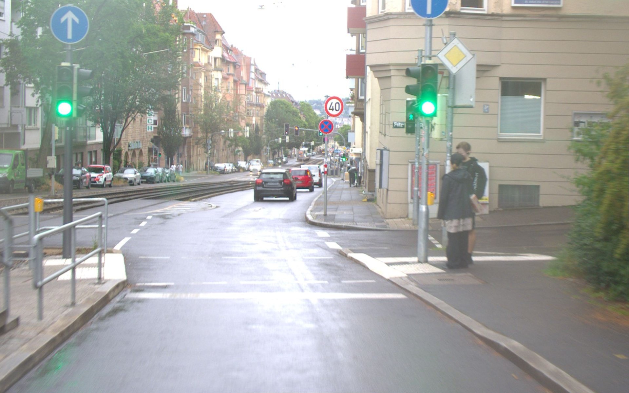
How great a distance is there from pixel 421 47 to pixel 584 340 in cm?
1993

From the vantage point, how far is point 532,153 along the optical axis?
29010 millimetres

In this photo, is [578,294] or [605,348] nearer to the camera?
[605,348]

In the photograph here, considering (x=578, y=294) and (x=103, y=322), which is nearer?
(x=103, y=322)

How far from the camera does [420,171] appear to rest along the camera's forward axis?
94.5 feet

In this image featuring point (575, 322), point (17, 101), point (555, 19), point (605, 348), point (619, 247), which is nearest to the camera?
point (605, 348)

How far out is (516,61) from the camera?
94.6ft

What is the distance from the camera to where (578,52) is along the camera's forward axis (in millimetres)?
28756

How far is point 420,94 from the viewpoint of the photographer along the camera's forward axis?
29.0 metres

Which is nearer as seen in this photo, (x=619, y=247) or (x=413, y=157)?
(x=619, y=247)

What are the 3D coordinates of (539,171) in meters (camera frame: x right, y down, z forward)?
(5.87, -0.53, 29.05)

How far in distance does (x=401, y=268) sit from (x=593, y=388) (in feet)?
30.2

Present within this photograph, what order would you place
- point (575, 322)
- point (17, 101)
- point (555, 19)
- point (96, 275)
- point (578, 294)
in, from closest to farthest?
point (575, 322), point (578, 294), point (96, 275), point (555, 19), point (17, 101)

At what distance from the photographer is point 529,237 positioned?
78.2 ft

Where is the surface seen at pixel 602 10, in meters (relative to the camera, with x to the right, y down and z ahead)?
(7.39, -4.61, 28.62)

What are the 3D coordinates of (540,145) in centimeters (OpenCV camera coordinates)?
(590, -119, 2900)

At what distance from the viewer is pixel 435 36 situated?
28479 mm

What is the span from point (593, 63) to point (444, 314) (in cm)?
1855

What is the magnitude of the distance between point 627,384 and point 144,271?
9605mm

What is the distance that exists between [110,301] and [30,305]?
867mm

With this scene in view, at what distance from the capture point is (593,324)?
1052cm

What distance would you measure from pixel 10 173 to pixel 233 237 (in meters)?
36.2

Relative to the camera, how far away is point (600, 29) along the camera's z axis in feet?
94.2
